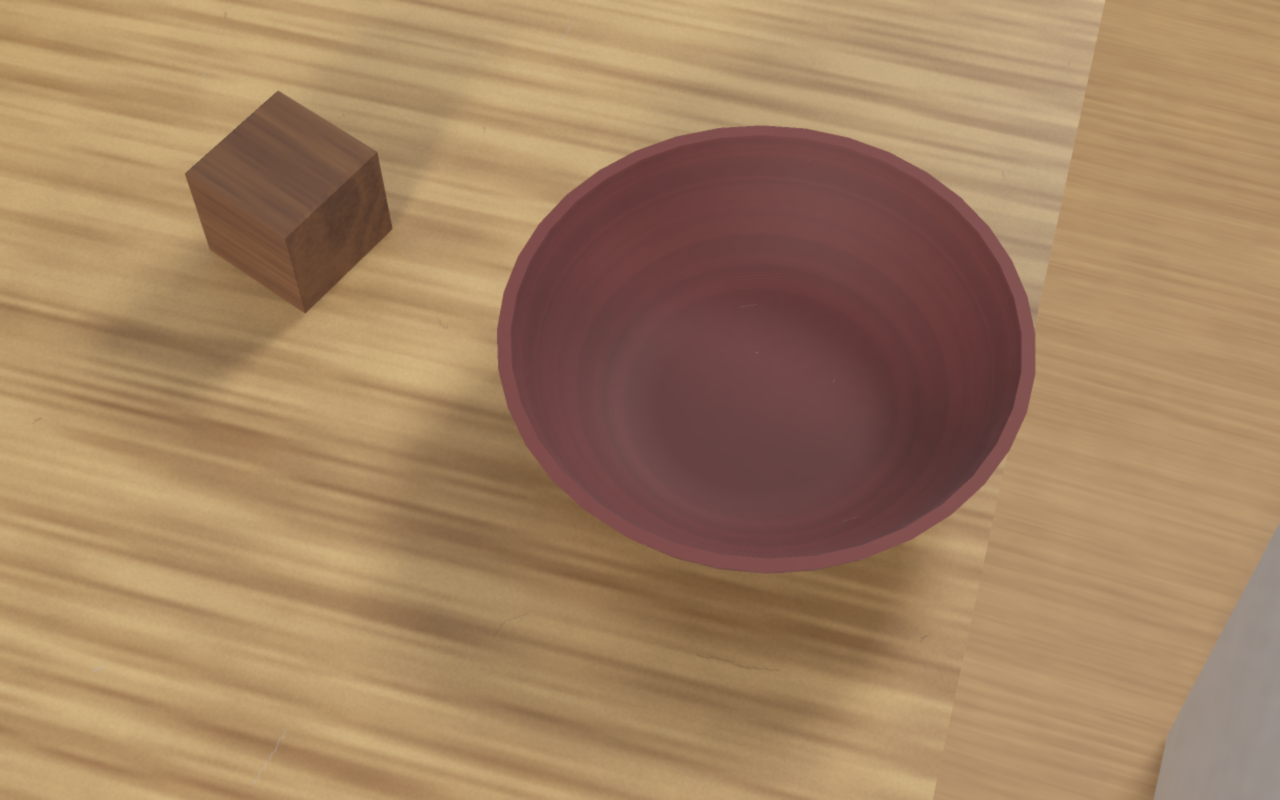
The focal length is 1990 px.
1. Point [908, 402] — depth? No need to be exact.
Roughly 45 centimeters from the viewpoint.
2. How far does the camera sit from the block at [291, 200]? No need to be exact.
It's 45 centimeters away.
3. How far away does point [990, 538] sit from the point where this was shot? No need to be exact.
Its depth is about 133 centimeters.
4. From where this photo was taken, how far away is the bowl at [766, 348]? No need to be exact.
Roughly 46 centimeters.
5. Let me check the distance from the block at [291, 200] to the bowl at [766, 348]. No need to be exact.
Close to 11 centimeters.
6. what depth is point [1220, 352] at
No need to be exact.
141 centimeters or so.
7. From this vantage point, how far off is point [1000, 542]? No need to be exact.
Its depth is about 133 centimeters.
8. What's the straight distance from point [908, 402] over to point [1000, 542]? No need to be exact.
Somewhere around 90 centimeters.
